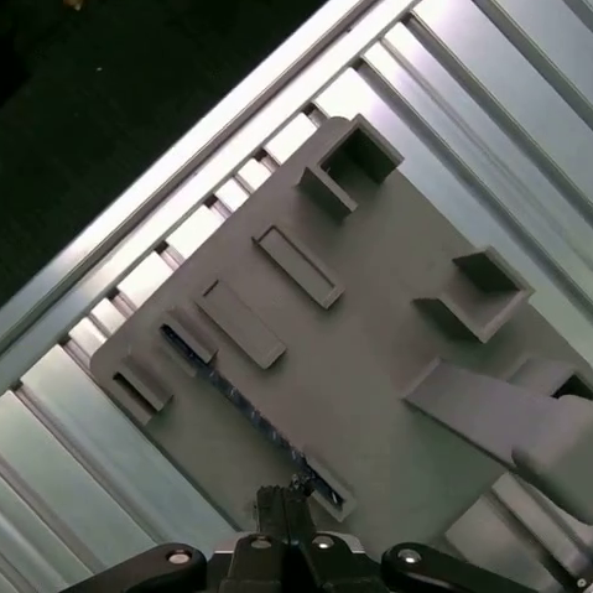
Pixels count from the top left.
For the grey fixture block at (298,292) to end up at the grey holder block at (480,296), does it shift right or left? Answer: right
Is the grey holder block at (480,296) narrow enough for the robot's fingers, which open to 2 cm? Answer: no
